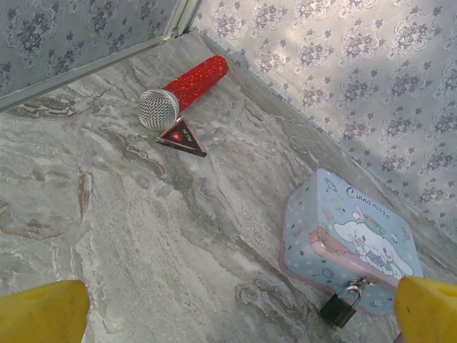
the padlock above/below tool axis (wrist cam):
Down 22 cm.
lateral gap to the padlock:
Right 11 cm.
tool tip to the black triangular tag along axis:
32 cm.
the black triangular tag lateral offset:
Left 8 cm.
side offset the red glitter toy microphone:
Left 9 cm.
